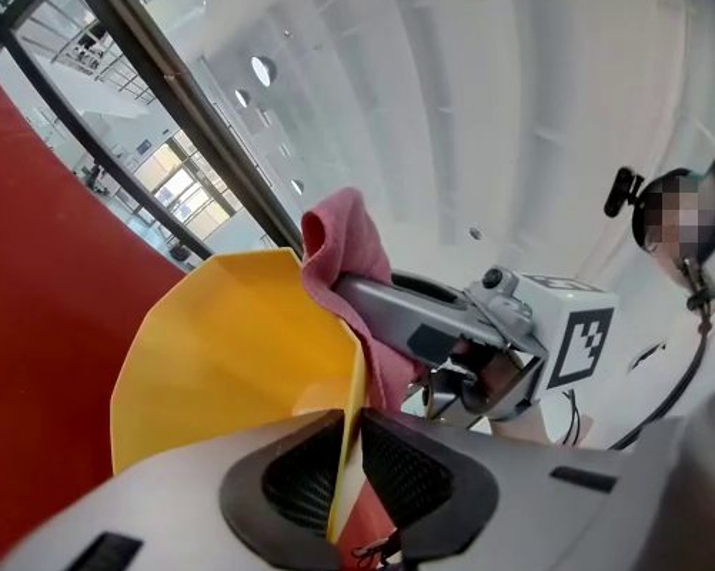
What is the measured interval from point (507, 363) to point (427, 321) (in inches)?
2.66

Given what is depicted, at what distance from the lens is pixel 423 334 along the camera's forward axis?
11.6 centimetres

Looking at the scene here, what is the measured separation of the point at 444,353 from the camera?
116mm

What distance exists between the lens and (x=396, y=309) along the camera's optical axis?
117 mm

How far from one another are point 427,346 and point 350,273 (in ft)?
0.20

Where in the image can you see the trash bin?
(234, 361)

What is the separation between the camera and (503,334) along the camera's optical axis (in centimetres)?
11.6

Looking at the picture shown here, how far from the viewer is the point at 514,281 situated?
0.14 metres

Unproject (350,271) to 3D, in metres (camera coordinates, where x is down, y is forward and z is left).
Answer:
(-0.008, 0.127, 0.004)

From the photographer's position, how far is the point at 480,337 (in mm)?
114

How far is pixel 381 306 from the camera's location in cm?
11.9

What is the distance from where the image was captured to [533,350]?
10.4 cm

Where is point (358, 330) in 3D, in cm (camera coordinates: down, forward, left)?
(2.2, 10.3, -0.1)
